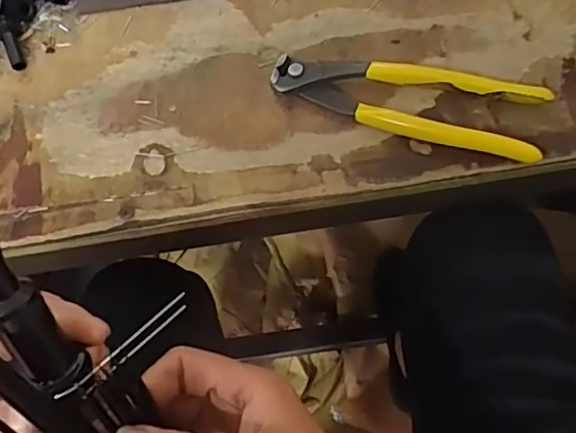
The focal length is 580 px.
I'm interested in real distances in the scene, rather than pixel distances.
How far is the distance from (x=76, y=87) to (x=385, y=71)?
0.680 feet

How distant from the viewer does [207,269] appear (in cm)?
106.3

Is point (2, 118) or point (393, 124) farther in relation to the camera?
point (2, 118)

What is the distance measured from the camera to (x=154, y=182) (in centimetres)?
35.8

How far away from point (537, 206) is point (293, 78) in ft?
2.468

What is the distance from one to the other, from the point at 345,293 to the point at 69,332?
0.713m

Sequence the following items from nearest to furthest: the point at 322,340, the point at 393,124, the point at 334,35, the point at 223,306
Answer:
1. the point at 393,124
2. the point at 334,35
3. the point at 322,340
4. the point at 223,306

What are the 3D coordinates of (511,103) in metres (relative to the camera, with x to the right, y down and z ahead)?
(0.135, -0.068, 0.348)

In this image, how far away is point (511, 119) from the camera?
346 millimetres

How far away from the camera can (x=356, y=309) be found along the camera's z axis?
89.0 centimetres

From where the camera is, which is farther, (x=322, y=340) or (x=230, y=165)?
(x=322, y=340)

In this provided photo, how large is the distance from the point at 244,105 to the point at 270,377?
187 mm

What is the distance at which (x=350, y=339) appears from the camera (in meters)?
0.863

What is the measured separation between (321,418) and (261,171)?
2.306 feet

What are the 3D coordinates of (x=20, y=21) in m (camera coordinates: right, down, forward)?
(-0.189, -0.138, 0.408)

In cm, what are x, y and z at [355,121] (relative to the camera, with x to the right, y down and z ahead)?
(4.2, -5.9, 35.6)

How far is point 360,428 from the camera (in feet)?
3.032

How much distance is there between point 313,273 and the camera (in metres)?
0.978

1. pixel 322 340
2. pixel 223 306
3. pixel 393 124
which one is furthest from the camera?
pixel 223 306

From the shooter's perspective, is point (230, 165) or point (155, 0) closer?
point (230, 165)

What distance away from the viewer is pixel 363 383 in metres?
0.903

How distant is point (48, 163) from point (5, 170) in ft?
0.092

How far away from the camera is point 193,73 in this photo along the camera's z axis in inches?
15.29
